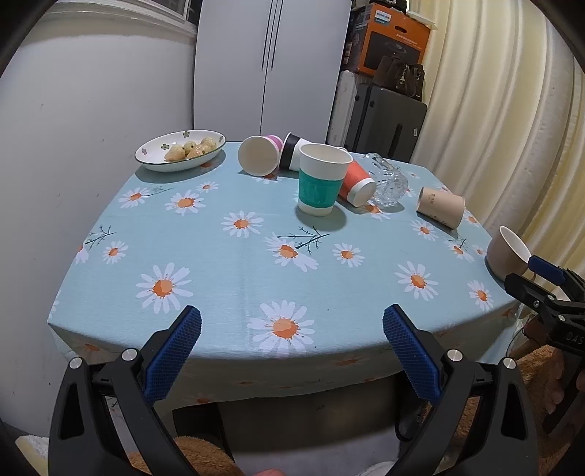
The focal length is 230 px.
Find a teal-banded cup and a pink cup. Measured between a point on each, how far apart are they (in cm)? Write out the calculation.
Teal-banded cup: pixel (324, 164), depth ≈ 27.0 cm
Pink cup: pixel (259, 152), depth ≈ 37.7 cm
Offset in the image plane ≈ 11.9 cm
Depth offset = 37.7 - 27.0 = 10.7 cm
Distance = √(offset in the image plane² + depth offset²) = √(11.9² + 10.7²) = 16.0 cm
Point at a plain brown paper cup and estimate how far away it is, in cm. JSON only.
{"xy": [445, 207], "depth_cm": 34.8}
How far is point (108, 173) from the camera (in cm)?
55.5
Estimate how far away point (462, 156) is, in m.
0.851
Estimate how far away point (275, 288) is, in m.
0.234
